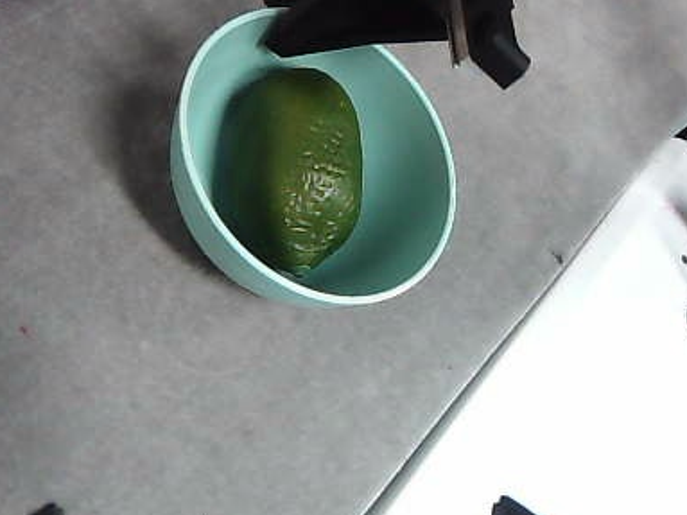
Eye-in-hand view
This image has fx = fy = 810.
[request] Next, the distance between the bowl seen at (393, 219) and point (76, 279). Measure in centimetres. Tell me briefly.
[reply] Approximately 13.6 cm.
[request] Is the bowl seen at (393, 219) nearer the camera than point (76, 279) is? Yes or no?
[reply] no
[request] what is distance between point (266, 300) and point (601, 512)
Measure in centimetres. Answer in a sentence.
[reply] That's roughly 20.1 cm.
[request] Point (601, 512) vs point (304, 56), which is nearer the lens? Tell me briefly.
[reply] Going with point (304, 56).
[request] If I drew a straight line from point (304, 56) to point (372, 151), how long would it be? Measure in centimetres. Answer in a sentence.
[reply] My estimate is 5.2 cm.
